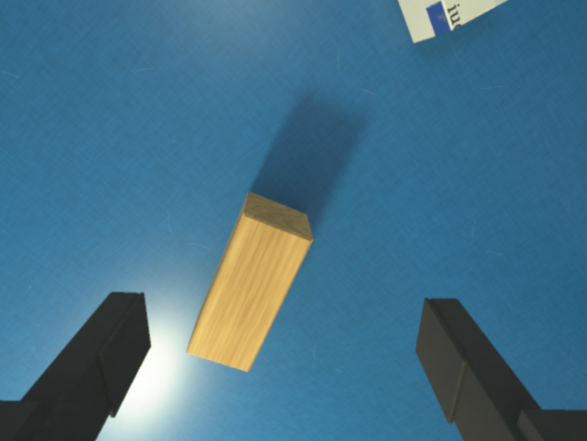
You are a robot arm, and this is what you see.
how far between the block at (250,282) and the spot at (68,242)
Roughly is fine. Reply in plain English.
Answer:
Going straight from the block at (250,282) to the spot at (68,242) covers 14 cm.
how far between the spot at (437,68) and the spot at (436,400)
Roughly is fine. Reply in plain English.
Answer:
Going straight from the spot at (437,68) to the spot at (436,400) covers 28 cm.
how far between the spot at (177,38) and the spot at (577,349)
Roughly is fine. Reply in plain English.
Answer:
Going straight from the spot at (177,38) to the spot at (577,349) covers 40 cm.
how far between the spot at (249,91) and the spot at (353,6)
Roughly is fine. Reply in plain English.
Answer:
Going straight from the spot at (249,91) to the spot at (353,6) covers 8 cm.
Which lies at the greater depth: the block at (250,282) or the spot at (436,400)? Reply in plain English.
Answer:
Out of the block at (250,282) and the spot at (436,400), the one further from the camera is the spot at (436,400).
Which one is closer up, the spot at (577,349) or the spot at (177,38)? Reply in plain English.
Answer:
Comparing how far the spot at (577,349) and the spot at (177,38) are from the camera, the nearer is the spot at (177,38).
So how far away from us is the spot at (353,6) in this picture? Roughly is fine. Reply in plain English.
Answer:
The picture puts the spot at (353,6) at a depth of 22 cm.
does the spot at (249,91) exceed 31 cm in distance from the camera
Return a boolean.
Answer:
false
